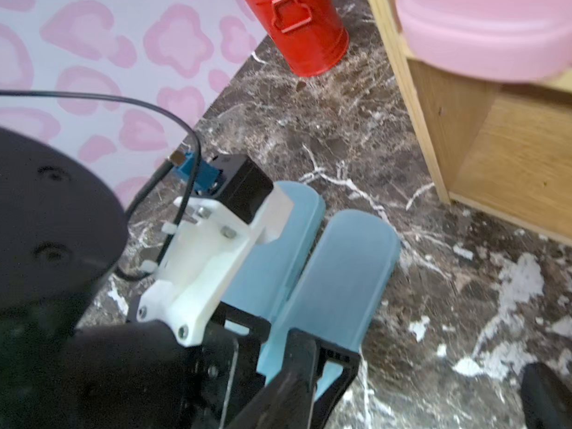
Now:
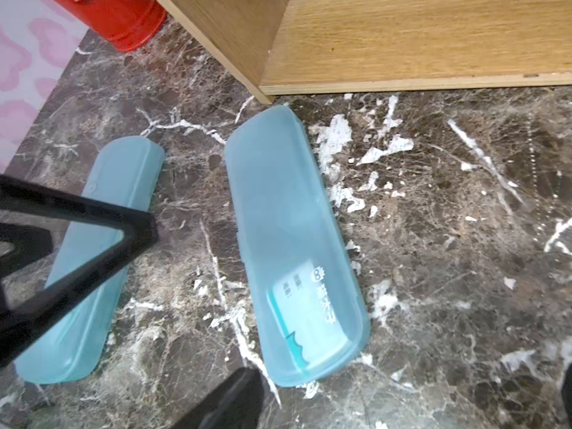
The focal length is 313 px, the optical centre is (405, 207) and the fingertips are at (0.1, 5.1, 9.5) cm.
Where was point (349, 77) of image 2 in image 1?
[564, 230]
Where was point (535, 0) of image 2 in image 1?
out of view
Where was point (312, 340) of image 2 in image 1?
out of view
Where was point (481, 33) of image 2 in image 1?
out of view
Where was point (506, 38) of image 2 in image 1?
out of view
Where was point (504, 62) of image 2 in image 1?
out of view
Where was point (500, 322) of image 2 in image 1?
out of view
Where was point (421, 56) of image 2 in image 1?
out of view
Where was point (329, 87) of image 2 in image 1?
[531, 226]
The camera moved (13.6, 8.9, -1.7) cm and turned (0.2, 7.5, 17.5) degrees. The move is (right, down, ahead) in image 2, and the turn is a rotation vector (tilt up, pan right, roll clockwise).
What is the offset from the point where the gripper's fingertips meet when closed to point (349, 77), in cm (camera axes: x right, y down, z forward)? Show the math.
In image 1: (564, 230)
Lens distortion: small
With the camera's turn undone = (564, 230) rotated by (-0.2, -7.5, -17.5) degrees = (516, 190)
Disparity in x = 516 - 349 = 167 px
Pixels from centre = 516 - 405 = 111 px
Depth = (focal length * move right - pixels from centre * move ahead) / disparity = (313 * 13.6 - 111 * (-1.7)) / 167 = (4256.8 - (-188.7)) / 167 = 4445.5 / 167 = 26.6 cm
Right of the camera: about -4.8 cm
Down from the camera: about -10.3 cm
Offset = (right, down, depth) - fingertips = (-4.8, -10.3, 26.6) - (0.1, 5.1, 9.5) = (-4.9, -15.4, 17.1) cm
If I closed now, would that point be between the fingertips? no
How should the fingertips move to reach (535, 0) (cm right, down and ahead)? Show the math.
In image 1: out of view, so can't triangulate
Depth: about 24.3 cm
Right of the camera: about 10.1 cm
Down from the camera: about -15.1 cm
Offset = (right, down, depth) - fingertips = (10.1, -15.1, 24.3) - (0.1, 5.1, 9.5) = (10.0, -20.2, 14.8) cm
If I closed now, would that point be between the fingertips? no
